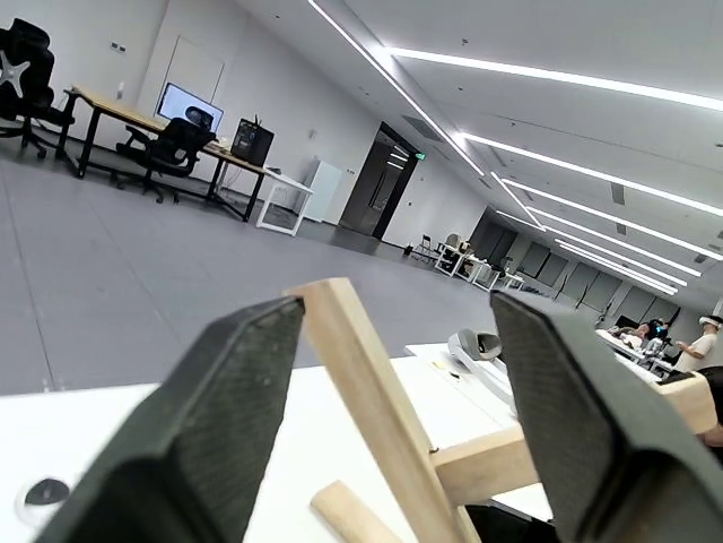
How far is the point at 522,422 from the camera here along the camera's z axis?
0.083 meters

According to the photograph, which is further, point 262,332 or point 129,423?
point 262,332

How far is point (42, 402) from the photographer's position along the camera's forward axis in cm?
35.7

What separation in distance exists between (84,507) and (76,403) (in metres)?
0.460

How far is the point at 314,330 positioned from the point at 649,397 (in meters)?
0.117

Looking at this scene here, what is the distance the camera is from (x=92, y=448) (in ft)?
1.115

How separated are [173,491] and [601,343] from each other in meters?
0.076

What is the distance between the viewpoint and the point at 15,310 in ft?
4.355

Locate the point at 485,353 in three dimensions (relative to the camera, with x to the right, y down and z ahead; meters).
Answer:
(0.295, 0.182, 0.977)

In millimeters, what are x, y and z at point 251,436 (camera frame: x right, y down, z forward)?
(-27, 30, 70)

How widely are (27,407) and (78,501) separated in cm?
45.1

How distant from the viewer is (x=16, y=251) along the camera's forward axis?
5.422 feet

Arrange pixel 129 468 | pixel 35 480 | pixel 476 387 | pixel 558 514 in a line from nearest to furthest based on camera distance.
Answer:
1. pixel 129 468
2. pixel 558 514
3. pixel 35 480
4. pixel 476 387

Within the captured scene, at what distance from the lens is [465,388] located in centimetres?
85.5

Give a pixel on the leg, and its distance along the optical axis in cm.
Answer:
[373, 396], 15.5 cm

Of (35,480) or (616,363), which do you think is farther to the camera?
(35,480)

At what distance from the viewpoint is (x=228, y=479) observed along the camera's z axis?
0.200ft

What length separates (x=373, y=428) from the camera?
0.520 ft
